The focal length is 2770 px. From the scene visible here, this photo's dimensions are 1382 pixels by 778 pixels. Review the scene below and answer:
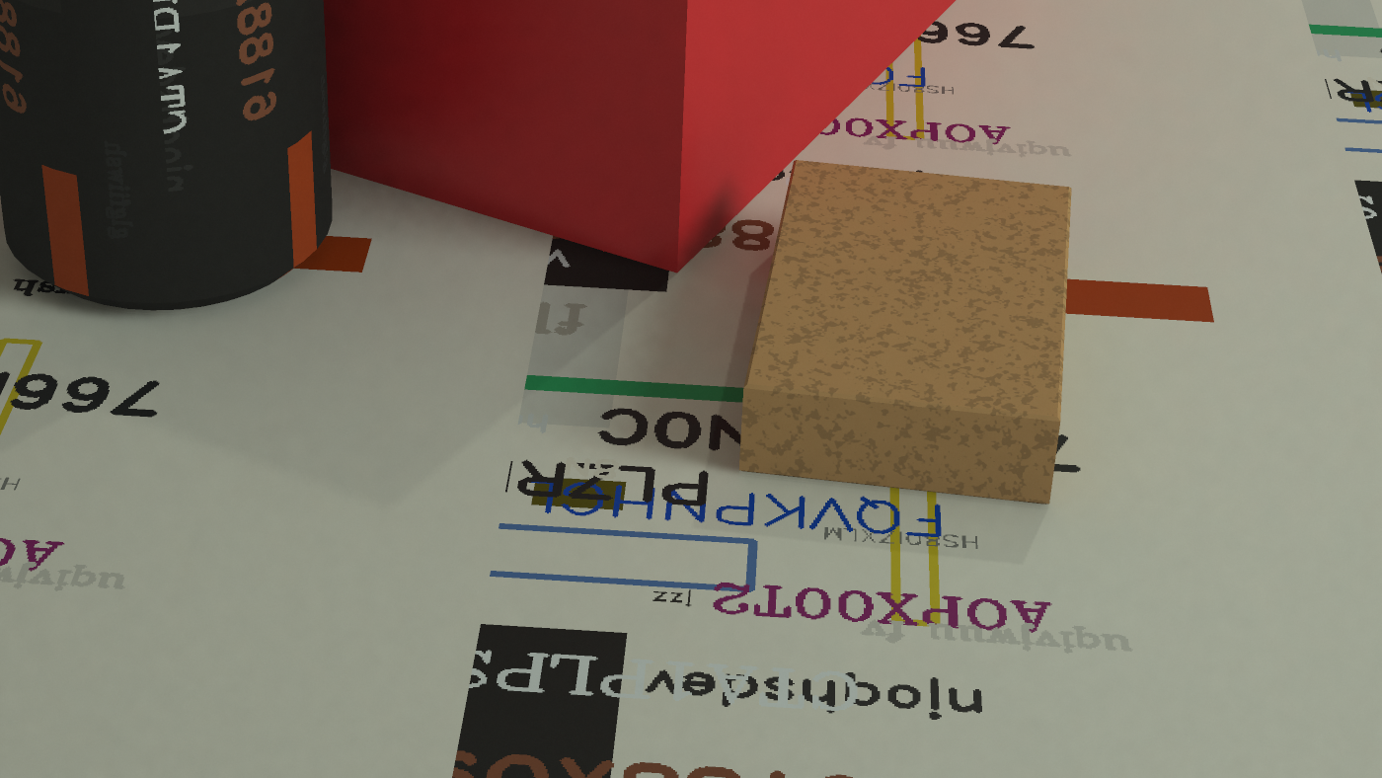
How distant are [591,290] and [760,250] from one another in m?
0.051

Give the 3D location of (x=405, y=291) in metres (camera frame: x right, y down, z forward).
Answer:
(-0.076, -0.026, 0.734)

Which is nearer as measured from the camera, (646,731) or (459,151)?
(646,731)

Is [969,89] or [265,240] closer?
[265,240]

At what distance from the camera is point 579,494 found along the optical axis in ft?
2.172

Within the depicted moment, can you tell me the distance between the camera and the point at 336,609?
622 mm

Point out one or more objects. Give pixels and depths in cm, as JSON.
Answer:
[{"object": "box", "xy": [912, 334], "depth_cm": 67.8}]

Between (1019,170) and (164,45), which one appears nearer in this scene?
(164,45)

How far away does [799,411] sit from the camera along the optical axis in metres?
0.659

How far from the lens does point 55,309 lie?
0.721 m

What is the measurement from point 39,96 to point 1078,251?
281mm

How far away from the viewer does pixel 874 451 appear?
2.174 feet

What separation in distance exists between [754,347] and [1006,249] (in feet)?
0.270

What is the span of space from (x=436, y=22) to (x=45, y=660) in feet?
0.728

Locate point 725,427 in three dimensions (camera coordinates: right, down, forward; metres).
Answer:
(0.008, 0.010, 0.687)

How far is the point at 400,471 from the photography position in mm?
667

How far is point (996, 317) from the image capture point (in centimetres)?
68.6

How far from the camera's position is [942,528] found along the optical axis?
25.81 inches
